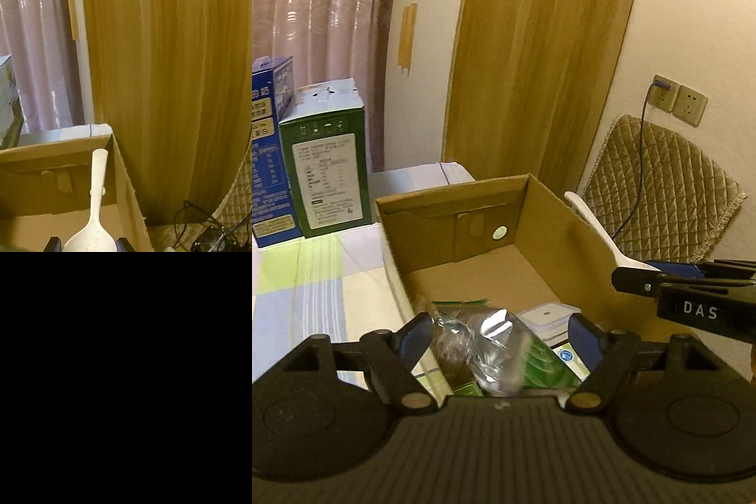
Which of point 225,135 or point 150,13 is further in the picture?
point 225,135

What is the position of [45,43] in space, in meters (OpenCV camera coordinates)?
(-0.399, -0.446, 1.295)

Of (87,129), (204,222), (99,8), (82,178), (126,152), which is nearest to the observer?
(82,178)

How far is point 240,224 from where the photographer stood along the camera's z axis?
654mm

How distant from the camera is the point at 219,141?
0.792m

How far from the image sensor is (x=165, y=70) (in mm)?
656

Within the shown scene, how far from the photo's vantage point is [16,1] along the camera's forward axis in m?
1.191

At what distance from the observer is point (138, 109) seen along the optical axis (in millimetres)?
688

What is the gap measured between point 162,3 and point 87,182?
45.4 cm

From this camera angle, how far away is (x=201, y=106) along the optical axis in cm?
72.1

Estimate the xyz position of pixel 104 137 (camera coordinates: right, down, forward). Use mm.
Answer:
(-29, 16, 356)

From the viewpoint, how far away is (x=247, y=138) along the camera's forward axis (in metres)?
0.806

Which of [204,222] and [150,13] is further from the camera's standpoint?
[204,222]

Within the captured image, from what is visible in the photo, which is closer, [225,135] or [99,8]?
[99,8]

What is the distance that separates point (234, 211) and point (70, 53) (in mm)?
1086

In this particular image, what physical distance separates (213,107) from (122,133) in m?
0.277

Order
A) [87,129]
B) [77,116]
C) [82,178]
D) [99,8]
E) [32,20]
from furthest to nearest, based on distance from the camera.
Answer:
[77,116]
[32,20]
[87,129]
[99,8]
[82,178]

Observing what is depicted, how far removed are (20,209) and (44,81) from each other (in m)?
1.106

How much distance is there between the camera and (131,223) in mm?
266

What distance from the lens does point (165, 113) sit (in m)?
0.710

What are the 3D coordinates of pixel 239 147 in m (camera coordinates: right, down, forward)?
(0.380, 0.057, 0.819)

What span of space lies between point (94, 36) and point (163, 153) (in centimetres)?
38.0

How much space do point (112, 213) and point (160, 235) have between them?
1.459 feet
